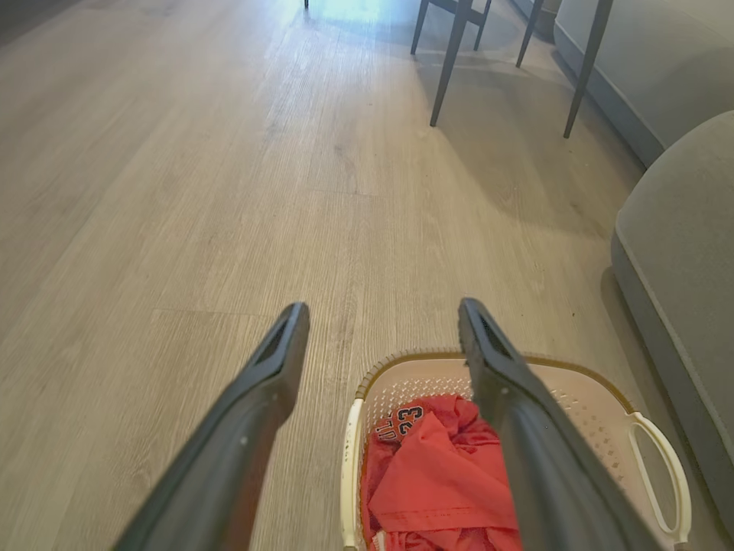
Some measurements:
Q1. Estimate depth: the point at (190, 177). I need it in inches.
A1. about 31.7 inches

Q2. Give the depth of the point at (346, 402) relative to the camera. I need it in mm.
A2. about 518 millimeters

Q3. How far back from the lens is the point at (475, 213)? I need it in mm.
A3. about 788 millimeters

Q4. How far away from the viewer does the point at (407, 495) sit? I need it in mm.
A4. about 387 millimeters

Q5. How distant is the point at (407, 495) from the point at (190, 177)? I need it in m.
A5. about 0.732 meters

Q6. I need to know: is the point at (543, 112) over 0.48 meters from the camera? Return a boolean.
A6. true

